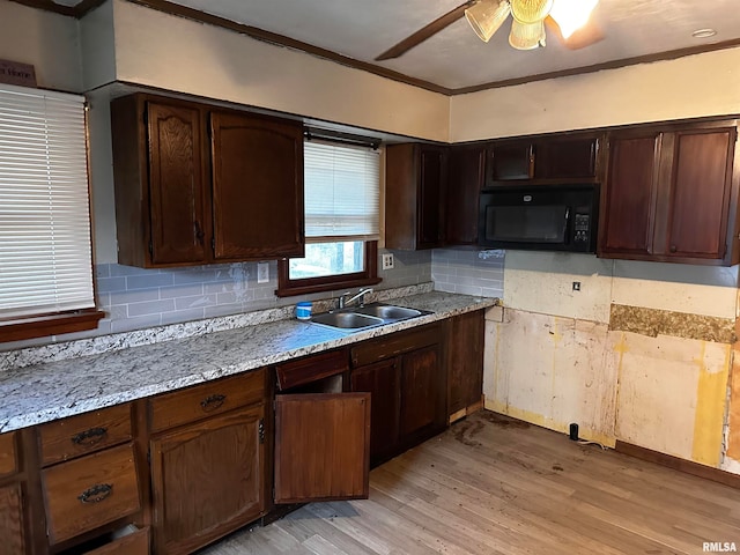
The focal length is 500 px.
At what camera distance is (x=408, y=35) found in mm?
2588

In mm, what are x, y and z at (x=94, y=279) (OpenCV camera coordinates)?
(-1317, 8, 2398)

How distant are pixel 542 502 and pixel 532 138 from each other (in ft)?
7.56

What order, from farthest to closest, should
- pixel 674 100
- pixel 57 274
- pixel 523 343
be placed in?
pixel 523 343
pixel 674 100
pixel 57 274

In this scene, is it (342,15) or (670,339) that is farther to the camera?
(670,339)

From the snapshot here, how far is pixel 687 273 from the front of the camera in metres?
3.09

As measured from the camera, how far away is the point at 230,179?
2541 millimetres

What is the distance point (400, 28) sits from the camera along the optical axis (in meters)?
2.49

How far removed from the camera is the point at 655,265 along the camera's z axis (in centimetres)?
321

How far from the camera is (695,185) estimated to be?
110 inches

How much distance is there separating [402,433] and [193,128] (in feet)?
7.30

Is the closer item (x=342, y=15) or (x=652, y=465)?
(x=342, y=15)

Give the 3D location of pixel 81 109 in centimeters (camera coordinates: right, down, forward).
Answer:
(-132, -77, 230)

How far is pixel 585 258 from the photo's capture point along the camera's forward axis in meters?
3.52

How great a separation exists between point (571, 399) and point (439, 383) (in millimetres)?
976

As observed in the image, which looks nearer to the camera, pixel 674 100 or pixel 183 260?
pixel 183 260

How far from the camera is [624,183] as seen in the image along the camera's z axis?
3045 mm

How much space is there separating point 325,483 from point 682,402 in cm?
230

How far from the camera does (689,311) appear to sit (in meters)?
3.11

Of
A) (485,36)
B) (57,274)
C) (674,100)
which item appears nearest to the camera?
(485,36)

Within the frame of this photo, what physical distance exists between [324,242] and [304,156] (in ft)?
1.94

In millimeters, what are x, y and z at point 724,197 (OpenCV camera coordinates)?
(1918, -435, 2719)

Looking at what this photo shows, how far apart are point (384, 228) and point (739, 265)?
7.47 ft
